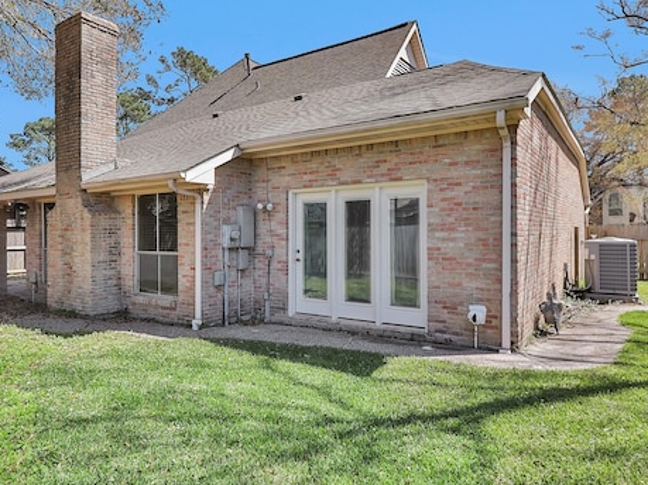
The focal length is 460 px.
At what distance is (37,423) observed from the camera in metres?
3.70

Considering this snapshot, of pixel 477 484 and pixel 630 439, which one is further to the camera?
pixel 630 439

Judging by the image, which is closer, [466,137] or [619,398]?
[619,398]

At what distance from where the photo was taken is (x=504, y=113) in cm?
591

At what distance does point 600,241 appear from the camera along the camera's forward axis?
11333 mm

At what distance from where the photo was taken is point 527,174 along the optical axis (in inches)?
278

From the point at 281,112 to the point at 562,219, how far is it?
22.0ft

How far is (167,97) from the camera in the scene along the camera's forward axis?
2934cm

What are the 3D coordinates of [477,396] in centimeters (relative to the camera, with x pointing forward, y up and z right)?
(461, -150, 147)

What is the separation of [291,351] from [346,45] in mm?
10116

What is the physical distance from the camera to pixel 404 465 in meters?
3.23

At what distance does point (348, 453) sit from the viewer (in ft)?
11.1

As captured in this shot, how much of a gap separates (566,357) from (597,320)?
3.24 meters

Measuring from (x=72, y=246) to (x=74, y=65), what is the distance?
367 centimetres

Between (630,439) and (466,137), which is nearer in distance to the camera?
(630,439)

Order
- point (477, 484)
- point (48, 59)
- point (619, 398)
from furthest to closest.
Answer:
point (48, 59) > point (619, 398) > point (477, 484)

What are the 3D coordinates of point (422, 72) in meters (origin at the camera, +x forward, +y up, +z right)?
(9.75, 3.55, 2.03)

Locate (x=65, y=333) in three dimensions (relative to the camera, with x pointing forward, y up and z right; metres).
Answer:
(7.29, -1.51, -4.28)

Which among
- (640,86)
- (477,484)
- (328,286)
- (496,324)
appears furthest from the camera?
(640,86)

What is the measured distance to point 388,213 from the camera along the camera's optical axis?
7311 mm

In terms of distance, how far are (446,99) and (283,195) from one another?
312cm

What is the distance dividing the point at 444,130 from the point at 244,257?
13.2 ft

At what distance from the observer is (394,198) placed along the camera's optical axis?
23.8 ft
